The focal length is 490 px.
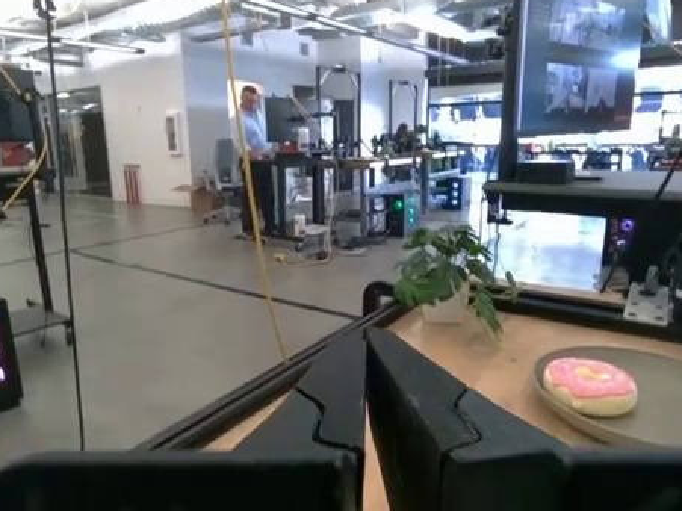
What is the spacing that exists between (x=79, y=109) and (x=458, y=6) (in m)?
4.304

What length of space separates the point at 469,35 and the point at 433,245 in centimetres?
480.9

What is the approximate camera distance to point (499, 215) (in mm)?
1244

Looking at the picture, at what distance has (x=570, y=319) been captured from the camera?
687 mm

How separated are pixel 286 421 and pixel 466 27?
5.531 metres

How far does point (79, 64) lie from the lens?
17.736ft

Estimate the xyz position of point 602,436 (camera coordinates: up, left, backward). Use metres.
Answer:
(-0.157, -0.226, -0.433)

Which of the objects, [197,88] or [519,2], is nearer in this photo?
[519,2]

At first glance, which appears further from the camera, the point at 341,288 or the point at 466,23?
the point at 466,23

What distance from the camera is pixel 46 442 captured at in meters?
1.758

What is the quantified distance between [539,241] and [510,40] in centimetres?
303.4

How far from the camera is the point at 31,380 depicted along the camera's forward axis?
221.5 cm

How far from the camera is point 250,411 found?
0.472m

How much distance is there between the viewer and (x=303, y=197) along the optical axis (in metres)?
4.792

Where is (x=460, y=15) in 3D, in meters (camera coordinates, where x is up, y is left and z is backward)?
(2.405, -1.191, -4.957)

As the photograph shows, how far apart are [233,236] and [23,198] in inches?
97.67

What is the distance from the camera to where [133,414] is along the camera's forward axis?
1.914 meters

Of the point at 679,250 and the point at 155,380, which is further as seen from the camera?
the point at 155,380

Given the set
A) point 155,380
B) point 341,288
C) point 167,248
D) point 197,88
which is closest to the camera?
point 155,380

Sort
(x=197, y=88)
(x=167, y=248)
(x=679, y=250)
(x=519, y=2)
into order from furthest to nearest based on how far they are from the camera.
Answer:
1. (x=197, y=88)
2. (x=167, y=248)
3. (x=519, y=2)
4. (x=679, y=250)

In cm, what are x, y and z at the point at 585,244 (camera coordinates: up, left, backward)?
(8.4, -181.9, -373.3)

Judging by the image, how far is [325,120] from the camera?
15.826 ft

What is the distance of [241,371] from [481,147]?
345.8cm
